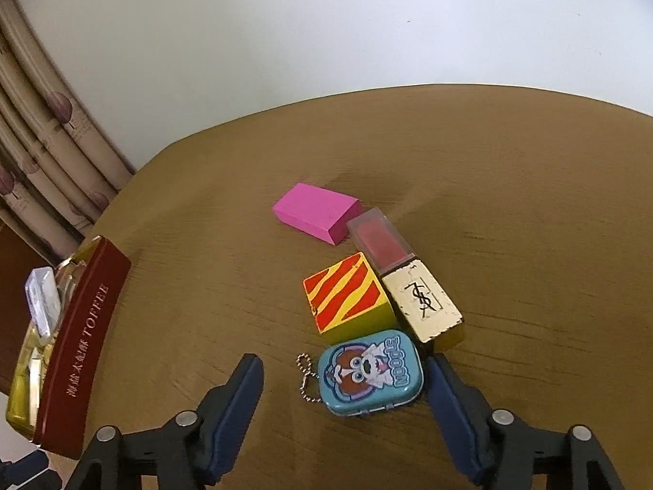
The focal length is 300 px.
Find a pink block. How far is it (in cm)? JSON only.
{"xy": [318, 213], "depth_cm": 18.5}
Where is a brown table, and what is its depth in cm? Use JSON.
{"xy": [560, 254], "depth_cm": 12.8}
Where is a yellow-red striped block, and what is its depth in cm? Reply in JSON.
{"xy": [347, 292], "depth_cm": 12.2}
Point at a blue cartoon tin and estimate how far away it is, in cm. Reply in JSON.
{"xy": [371, 374], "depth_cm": 10.5}
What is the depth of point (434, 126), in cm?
23.3
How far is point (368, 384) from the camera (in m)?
0.103
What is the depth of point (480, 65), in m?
0.255
